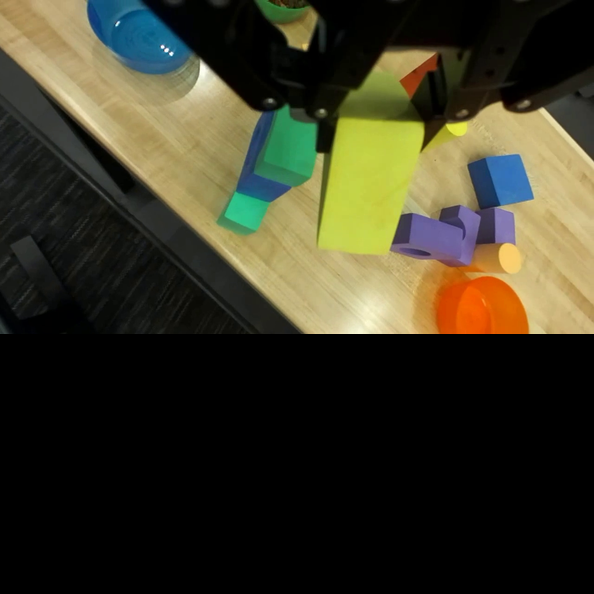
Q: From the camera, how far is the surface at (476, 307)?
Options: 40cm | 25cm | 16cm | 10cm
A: 40cm
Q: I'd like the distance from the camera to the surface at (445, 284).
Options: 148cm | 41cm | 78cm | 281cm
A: 41cm
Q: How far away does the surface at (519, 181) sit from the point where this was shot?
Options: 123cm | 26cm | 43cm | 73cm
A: 43cm
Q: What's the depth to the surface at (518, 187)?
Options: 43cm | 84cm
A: 43cm
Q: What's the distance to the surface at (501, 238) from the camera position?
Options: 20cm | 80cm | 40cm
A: 40cm
